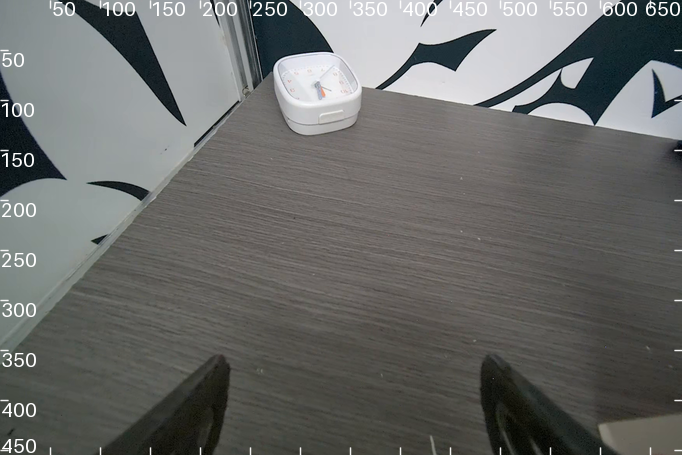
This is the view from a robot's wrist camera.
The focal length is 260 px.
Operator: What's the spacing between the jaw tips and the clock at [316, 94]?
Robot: about 27.2 centimetres
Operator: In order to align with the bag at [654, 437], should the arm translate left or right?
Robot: right
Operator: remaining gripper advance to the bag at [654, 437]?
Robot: about 1.2 centimetres
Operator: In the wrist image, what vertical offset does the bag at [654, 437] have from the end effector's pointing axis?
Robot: down by 6.9 centimetres
